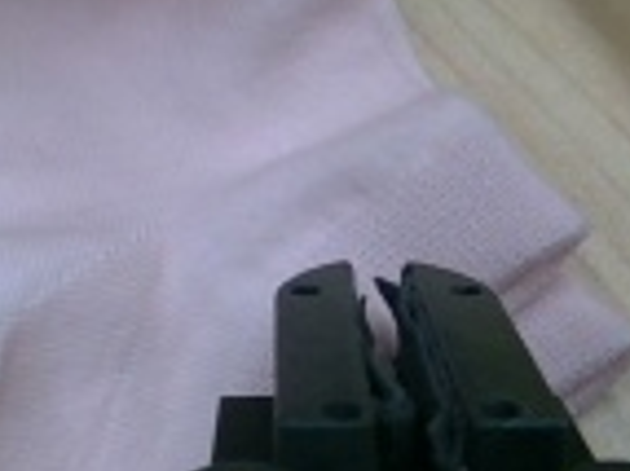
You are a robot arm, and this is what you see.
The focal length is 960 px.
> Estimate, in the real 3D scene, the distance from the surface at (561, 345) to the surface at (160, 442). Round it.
4 cm.
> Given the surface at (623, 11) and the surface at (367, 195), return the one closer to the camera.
The surface at (367, 195).
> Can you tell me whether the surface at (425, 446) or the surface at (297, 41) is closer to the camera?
The surface at (425, 446).
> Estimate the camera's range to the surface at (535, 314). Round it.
11 cm.
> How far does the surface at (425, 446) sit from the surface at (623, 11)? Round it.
10 cm.
